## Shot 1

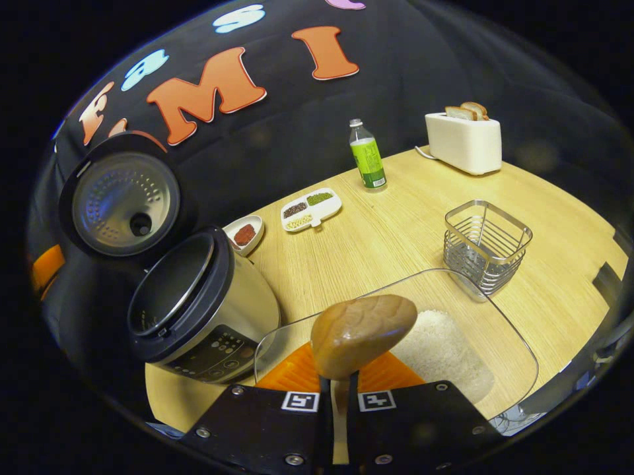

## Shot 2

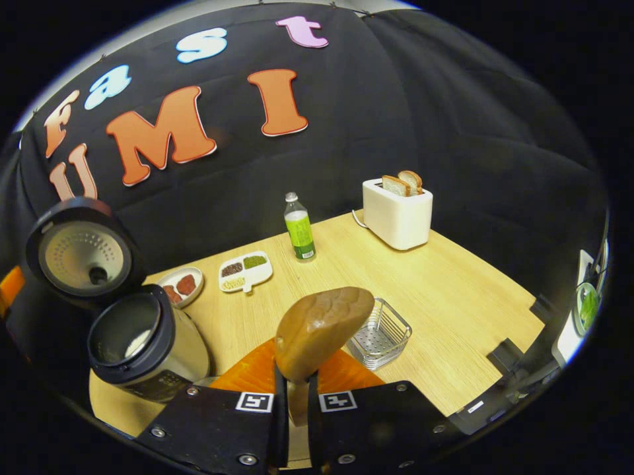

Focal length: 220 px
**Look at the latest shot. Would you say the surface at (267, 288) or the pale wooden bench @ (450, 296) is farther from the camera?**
surface at (267, 288)

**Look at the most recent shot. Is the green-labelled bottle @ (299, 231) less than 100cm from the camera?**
yes

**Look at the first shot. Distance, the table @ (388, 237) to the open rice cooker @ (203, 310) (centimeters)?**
31

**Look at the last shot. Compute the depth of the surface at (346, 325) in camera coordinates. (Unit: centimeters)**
7

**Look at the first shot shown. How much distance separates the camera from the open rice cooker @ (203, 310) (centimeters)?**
16

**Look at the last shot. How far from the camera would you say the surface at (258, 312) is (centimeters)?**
42

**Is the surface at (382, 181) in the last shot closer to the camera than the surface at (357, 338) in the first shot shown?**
no

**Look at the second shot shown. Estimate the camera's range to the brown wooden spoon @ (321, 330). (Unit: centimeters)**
7

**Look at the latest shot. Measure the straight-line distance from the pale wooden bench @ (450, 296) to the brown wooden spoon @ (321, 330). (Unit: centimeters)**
42

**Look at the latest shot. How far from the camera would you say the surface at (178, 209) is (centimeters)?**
60

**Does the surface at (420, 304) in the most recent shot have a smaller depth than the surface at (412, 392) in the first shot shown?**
no

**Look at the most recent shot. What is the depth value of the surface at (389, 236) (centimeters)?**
54

